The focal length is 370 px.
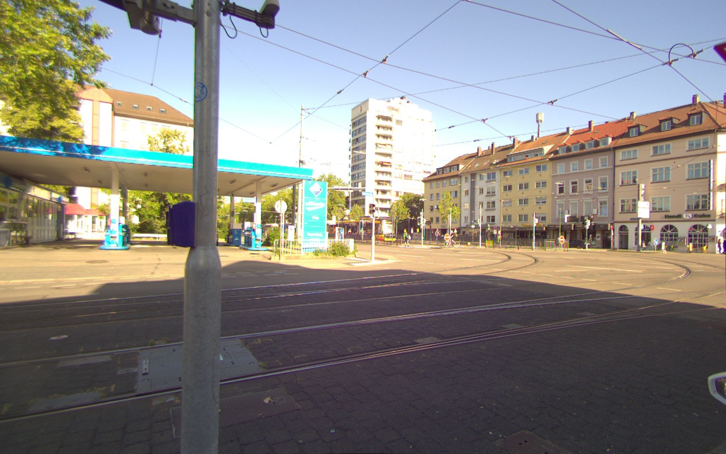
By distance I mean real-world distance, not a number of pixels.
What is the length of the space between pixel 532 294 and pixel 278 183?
76.2 ft

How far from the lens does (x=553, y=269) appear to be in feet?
45.8

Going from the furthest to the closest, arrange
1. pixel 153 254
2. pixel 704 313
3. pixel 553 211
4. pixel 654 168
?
1. pixel 553 211
2. pixel 654 168
3. pixel 153 254
4. pixel 704 313

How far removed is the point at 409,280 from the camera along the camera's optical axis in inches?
407

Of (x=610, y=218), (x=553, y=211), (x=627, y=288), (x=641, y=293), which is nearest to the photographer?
(x=641, y=293)

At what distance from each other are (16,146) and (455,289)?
66.9ft

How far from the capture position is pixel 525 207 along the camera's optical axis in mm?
67455

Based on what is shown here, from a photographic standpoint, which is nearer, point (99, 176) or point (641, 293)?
point (641, 293)

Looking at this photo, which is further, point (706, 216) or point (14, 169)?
point (706, 216)

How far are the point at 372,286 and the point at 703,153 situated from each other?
5641 centimetres

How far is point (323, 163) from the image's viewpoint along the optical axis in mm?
33144

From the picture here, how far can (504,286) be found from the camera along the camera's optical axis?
9295 mm

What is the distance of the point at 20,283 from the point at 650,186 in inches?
2493

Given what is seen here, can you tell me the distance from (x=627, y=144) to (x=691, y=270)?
158 ft

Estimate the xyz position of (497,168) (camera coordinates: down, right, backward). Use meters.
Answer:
(-11.52, 25.70, -72.81)

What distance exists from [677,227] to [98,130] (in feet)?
250

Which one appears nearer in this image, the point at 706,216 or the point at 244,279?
the point at 244,279

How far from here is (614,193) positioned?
179ft

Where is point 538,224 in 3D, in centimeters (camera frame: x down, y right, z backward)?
(-89, 2947, -6364)

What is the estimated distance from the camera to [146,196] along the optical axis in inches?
1755

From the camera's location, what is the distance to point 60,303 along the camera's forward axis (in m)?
6.62

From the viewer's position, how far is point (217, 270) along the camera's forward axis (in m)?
13.5

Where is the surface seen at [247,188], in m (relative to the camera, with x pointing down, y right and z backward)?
(-3.48, -10.27, -32.42)
